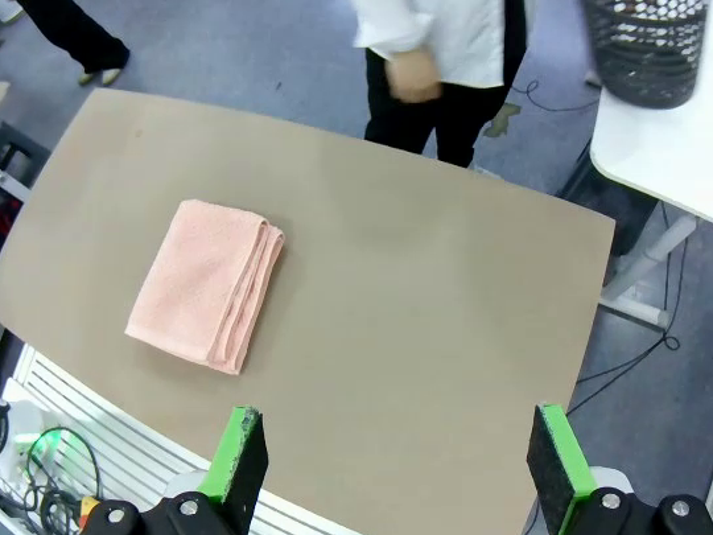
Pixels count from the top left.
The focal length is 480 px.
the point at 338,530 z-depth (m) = 0.74
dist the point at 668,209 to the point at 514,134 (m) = 0.70
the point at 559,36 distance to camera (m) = 1.97
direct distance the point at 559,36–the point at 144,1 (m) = 2.50
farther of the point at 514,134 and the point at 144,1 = point at 144,1
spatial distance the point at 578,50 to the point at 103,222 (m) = 2.09
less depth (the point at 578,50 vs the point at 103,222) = point at 103,222
